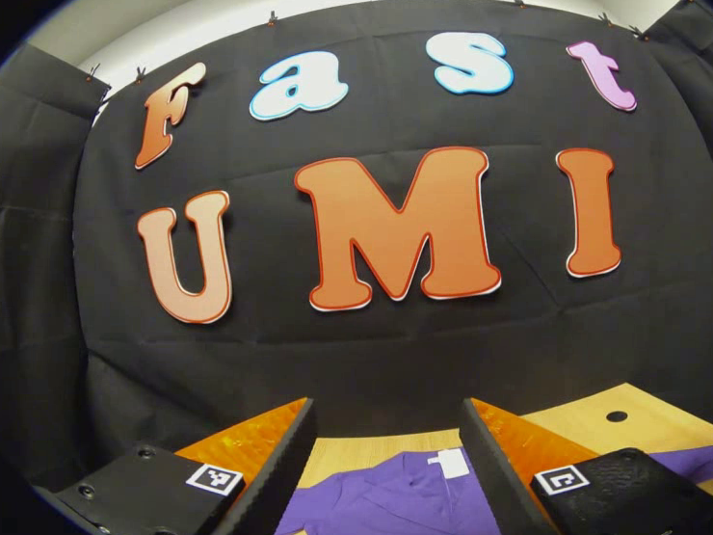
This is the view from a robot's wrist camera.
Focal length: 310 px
- How much more depth does the point at <496, 395> have than the point at <507, 121>?
Options: 10.4 cm | 19.0 cm | 3.1 cm | 5.7 cm
- 10.4 cm
- Distance of the point at <153, 388> relative to the point at <419, 162>?
Options: 423.3 cm | 261.1 cm | 161.1 cm | 99.4 cm
- 99.4 cm
- Say the depth of the point at <202, 346>.
Options: 146.0 cm | 68.6 cm | 32.2 cm | 15.1 cm
- 68.6 cm
- At what distance from the camera does the point at <330, 418> appear?
Options: 112.4 cm | 68.6 cm | 41.8 cm
- 68.6 cm
- Which one's further back, the point at <153, 388> or the point at <419, 162>?
Options: the point at <419, 162> | the point at <153, 388>
- the point at <153, 388>
